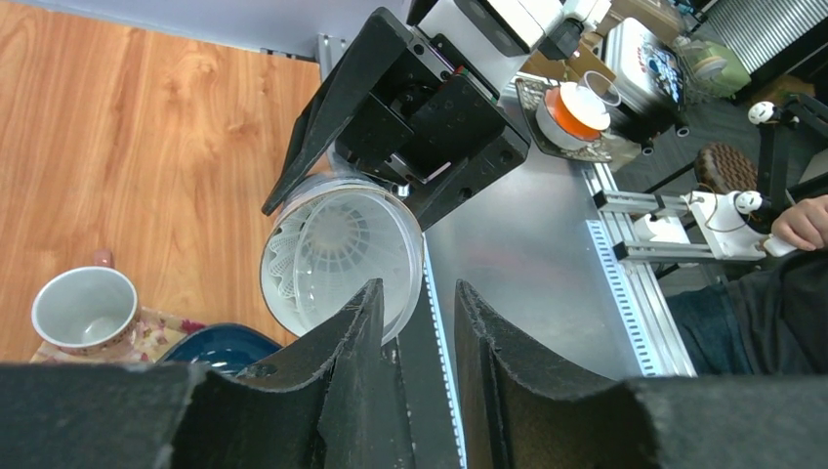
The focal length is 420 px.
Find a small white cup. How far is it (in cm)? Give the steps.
Position in the image: (84, 308)
Edges: (84, 267), (84, 354)
Apparent size = 354 − 267 = 87 px
True size ≈ 7.2 cm
Depth = focal length × true size / apparent size = 420 × 7.2 / 87 = 34.8 cm
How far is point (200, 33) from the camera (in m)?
0.680
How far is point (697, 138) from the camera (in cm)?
309.3
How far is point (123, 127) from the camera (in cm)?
51.1
